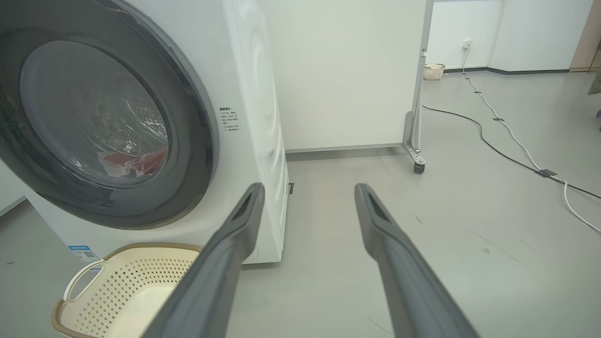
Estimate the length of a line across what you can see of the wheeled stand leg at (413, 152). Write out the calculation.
Physical size: about 25.1 cm
Opposite edges: (405, 119), (418, 173)
Apparent size = sqrt((418 - 405)^2 + (173 - 119)^2) = 56 px
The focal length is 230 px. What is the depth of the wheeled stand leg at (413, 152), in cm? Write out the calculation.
Distance from the camera = focal length * physical size / apparent size = 230 * 25.1 / 56 = 103.1 cm
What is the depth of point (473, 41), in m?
2.442
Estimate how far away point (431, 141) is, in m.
1.246
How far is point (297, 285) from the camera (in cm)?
60.1
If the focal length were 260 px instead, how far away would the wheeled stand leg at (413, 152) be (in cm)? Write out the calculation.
Distance from the camera = focal length * physical size / apparent size = 260 * 25.1 / 56 = 116.5 cm
